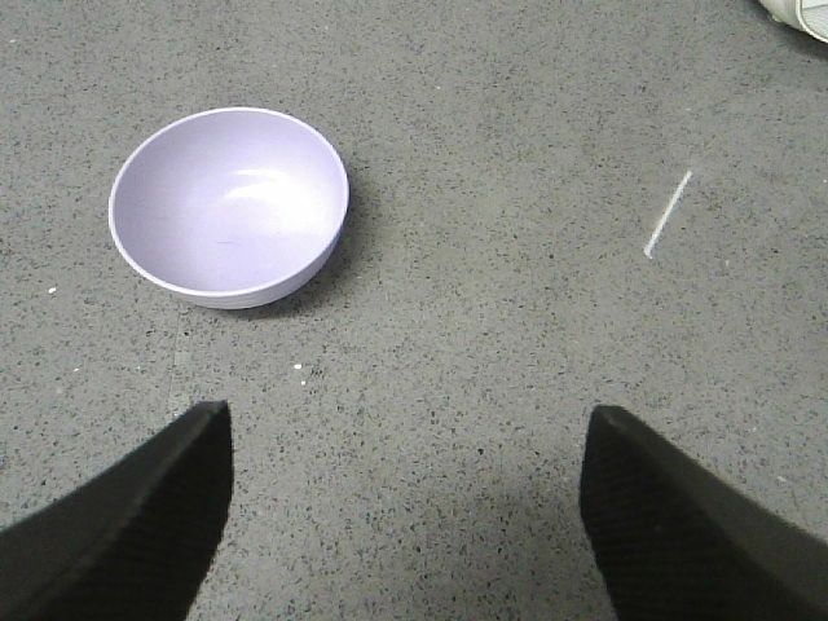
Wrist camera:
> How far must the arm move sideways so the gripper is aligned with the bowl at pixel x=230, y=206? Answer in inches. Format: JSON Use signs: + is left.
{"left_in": 4.5}
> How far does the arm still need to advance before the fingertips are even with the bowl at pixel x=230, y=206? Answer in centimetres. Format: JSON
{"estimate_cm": 30.8}
